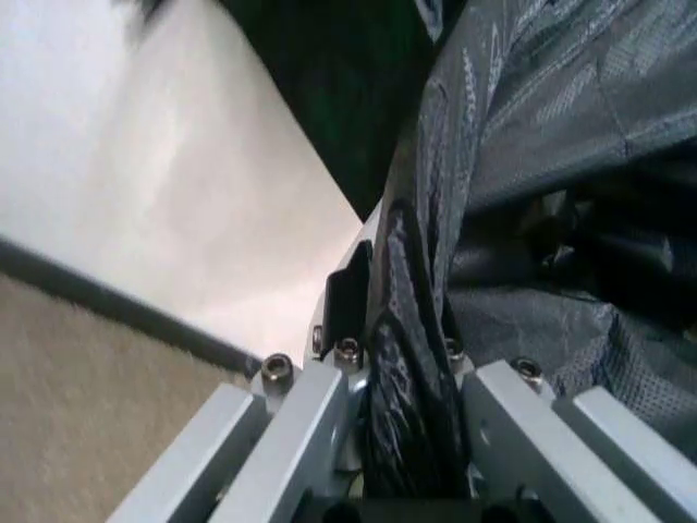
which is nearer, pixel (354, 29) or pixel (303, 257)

pixel (354, 29)

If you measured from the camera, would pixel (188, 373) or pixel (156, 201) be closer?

pixel (156, 201)

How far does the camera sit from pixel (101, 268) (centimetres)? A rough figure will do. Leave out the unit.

45

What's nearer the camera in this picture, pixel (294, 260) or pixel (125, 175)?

pixel (125, 175)

